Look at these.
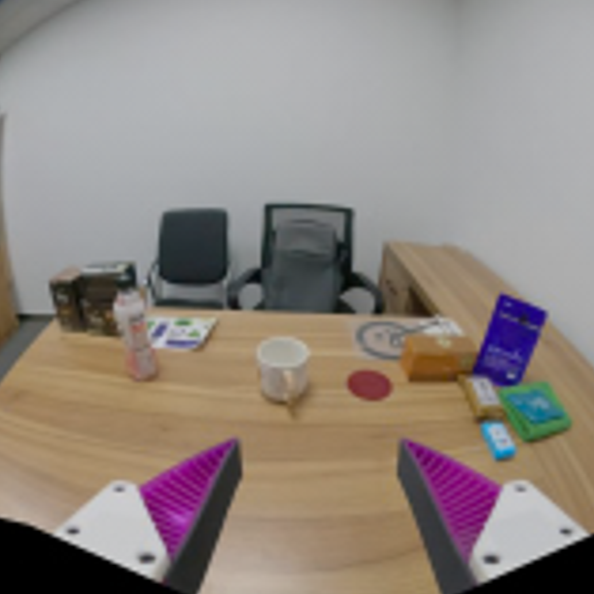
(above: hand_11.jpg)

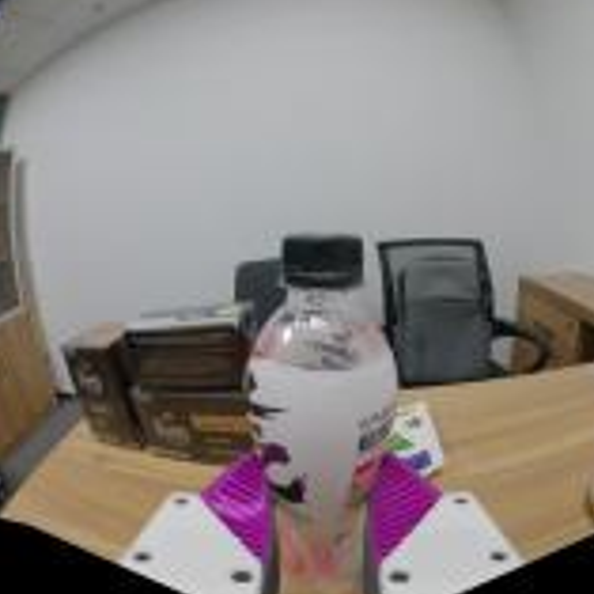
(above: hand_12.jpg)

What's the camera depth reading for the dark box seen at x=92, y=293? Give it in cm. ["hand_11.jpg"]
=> 67
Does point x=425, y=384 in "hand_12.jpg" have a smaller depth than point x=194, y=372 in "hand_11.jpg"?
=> No.
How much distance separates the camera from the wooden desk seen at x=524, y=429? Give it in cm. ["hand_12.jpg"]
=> 31
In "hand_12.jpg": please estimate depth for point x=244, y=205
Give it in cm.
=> 149
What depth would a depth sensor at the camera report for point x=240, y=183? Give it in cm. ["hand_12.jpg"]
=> 147
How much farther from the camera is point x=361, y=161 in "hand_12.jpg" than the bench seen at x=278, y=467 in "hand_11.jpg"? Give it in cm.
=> 95
